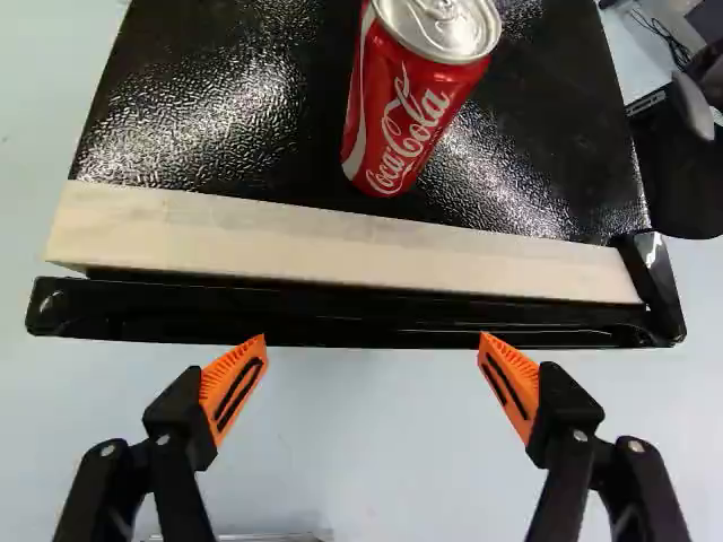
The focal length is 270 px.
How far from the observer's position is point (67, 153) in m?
0.855

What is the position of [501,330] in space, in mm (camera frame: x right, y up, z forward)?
(102, -38, 212)

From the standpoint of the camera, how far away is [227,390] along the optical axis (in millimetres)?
136

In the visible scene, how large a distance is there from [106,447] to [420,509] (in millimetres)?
1093

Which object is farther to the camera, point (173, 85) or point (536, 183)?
point (536, 183)

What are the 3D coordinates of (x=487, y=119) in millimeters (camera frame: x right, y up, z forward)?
(102, 143, 236)

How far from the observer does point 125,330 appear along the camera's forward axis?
161 mm

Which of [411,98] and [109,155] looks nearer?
[411,98]

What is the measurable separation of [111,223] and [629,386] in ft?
5.746

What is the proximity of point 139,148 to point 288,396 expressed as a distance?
0.844 m

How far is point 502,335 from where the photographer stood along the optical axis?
0.215m

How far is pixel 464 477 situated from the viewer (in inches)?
37.44

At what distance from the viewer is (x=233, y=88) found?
0.184 meters

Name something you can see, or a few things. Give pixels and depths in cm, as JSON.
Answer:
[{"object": "red drink can", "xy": [412, 107], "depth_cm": 12.0}, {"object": "pale strip", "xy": [340, 242], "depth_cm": 17.9}]

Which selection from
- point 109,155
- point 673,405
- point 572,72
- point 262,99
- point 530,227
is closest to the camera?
point 109,155

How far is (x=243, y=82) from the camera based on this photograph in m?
0.187

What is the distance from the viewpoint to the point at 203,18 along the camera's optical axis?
0.620 ft

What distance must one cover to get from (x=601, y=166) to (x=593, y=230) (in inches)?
2.95
